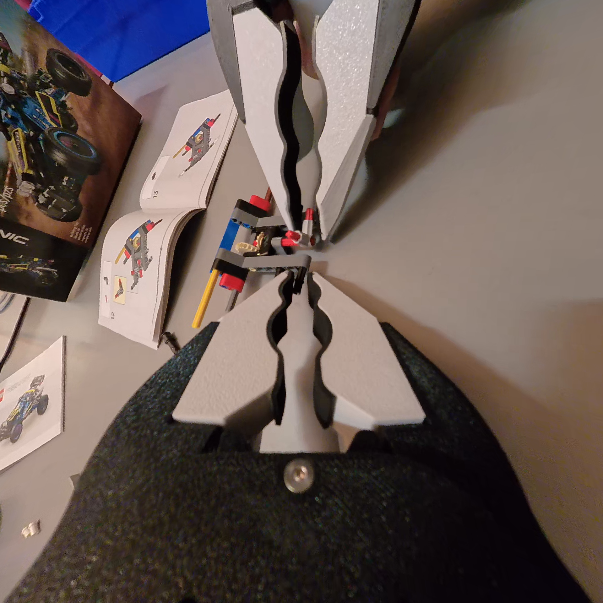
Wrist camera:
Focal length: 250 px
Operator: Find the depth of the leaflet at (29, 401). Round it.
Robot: It's roughly 28 cm from the lens.
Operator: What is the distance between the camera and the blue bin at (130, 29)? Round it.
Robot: I'd estimate 33 cm.
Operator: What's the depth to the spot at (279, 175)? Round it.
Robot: Around 14 cm.
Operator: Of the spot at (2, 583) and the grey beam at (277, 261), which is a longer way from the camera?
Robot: The spot at (2, 583) is the more distant one.
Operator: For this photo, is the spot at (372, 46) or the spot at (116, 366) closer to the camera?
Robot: The spot at (372, 46) sits closer.
